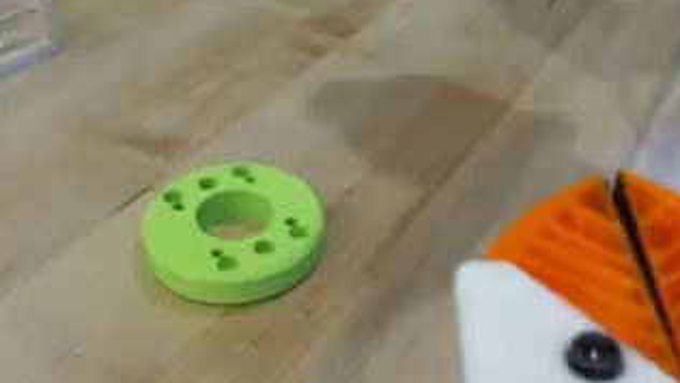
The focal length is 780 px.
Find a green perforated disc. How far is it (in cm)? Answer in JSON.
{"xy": [237, 216], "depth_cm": 40.5}
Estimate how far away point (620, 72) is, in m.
0.574
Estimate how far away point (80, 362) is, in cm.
33.6
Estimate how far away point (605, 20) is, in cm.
64.1
